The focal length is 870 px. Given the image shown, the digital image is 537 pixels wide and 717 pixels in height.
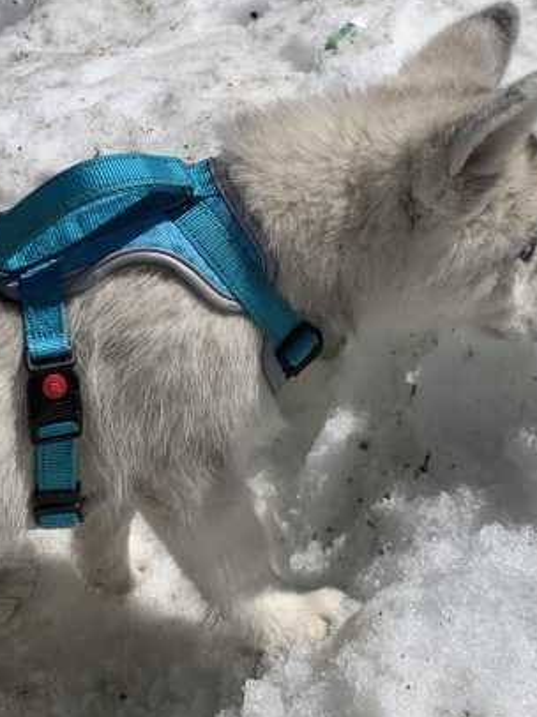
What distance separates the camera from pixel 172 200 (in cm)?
203

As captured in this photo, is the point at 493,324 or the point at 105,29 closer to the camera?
the point at 493,324

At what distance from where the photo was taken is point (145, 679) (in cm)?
284

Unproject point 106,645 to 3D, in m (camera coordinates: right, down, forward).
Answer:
(-0.53, 0.93, 2.95)

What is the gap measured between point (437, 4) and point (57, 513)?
298 cm

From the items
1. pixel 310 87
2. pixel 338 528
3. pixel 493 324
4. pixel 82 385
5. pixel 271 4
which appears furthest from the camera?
pixel 271 4

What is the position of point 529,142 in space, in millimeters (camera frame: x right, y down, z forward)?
(670, -556, 2180)

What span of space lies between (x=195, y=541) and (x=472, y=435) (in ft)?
3.12

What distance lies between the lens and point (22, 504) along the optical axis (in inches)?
84.3

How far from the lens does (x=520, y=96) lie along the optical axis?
5.67 ft

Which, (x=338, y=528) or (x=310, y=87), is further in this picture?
(x=310, y=87)

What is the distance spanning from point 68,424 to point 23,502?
0.87 ft

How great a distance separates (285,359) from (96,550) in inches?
45.1

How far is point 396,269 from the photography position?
2.16 meters

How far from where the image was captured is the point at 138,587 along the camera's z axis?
3.10m

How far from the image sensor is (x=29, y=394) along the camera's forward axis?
1998mm

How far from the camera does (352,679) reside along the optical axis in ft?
7.62

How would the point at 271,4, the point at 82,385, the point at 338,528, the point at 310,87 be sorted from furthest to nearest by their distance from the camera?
the point at 271,4
the point at 310,87
the point at 338,528
the point at 82,385

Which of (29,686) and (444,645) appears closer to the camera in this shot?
(444,645)

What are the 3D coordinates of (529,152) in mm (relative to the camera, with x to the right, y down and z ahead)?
(674, -532, 2197)

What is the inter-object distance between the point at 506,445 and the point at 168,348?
3.92 ft

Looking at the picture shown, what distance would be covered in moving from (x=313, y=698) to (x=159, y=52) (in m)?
3.19

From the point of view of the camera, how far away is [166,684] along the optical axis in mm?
2807
